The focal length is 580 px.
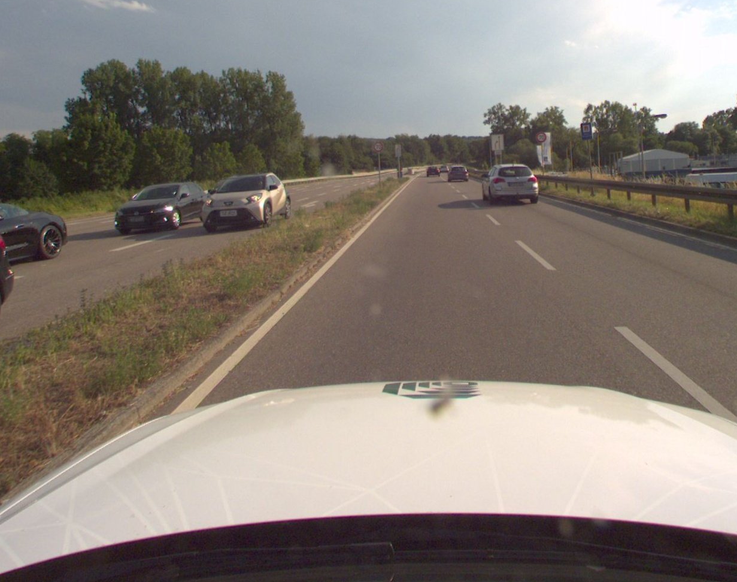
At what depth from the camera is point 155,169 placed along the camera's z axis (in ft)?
229

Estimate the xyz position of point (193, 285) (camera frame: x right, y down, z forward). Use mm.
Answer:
(-2072, -104, 7308)

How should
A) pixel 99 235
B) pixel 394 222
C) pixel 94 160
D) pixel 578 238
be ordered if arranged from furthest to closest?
pixel 94 160 > pixel 99 235 > pixel 394 222 > pixel 578 238

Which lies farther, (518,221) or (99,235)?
(99,235)

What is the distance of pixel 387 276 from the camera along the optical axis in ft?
27.1

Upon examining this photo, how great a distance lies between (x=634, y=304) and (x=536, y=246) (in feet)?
14.8

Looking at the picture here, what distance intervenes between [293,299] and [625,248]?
19.4 feet

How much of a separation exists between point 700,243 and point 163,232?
14.8m

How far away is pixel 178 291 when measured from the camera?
697 centimetres

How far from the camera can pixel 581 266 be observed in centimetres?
826

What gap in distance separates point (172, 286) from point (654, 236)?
348 inches

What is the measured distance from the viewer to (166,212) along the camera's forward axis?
703 inches

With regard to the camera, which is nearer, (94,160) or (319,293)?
(319,293)

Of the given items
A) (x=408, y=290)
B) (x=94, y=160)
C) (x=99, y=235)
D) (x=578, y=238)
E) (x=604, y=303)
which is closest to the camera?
(x=604, y=303)

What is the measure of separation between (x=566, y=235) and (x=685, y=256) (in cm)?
320

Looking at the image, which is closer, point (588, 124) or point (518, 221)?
point (518, 221)

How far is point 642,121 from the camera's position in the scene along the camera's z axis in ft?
101

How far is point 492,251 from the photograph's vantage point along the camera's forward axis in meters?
10.3

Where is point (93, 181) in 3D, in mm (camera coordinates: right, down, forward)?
(-25541, -10212, 55803)

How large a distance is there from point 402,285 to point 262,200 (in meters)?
9.17

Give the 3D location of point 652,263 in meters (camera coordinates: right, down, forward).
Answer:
(4.17, -0.38, 8.32)

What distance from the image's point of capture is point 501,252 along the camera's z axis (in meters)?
9.91

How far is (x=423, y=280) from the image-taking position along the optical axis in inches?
309
